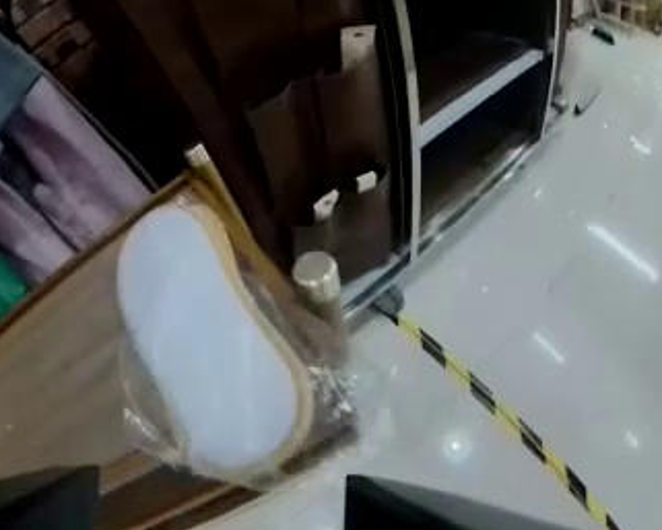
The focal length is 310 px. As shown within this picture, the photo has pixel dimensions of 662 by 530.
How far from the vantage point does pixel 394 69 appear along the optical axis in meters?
0.47

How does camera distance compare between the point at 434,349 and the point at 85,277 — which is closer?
the point at 85,277

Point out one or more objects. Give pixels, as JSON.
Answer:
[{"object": "slipper", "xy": [207, 337]}]

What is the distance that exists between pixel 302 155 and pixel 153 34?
24.8cm

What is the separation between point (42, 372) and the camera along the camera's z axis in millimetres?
224

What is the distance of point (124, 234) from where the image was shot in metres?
0.33

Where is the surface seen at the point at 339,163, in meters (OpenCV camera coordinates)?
(0.017, -0.161, 0.515)

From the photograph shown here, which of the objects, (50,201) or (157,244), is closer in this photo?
(157,244)

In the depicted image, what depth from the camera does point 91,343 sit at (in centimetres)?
24.0

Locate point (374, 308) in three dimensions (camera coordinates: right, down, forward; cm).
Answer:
(12.1, 11.7, 88.4)

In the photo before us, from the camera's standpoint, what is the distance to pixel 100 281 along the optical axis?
287mm

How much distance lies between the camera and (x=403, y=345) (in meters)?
0.86

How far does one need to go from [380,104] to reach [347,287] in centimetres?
41.9

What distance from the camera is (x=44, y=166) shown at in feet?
1.03

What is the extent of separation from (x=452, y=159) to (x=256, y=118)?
812 millimetres

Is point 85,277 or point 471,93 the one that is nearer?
point 85,277

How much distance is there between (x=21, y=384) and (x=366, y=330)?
80.8 centimetres

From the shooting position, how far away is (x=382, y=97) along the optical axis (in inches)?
19.32
